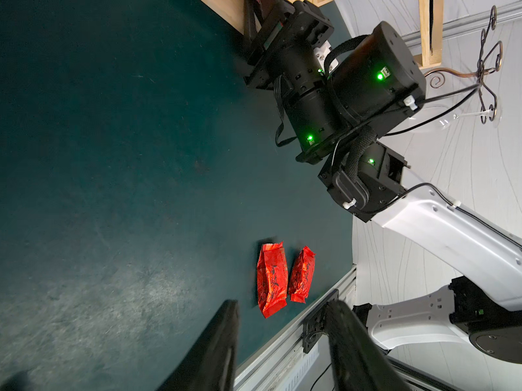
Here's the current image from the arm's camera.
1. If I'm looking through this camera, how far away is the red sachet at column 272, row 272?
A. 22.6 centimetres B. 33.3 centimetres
B
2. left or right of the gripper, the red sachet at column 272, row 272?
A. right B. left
B
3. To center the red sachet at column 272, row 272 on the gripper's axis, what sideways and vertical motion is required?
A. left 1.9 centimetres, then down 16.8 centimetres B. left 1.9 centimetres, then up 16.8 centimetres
A
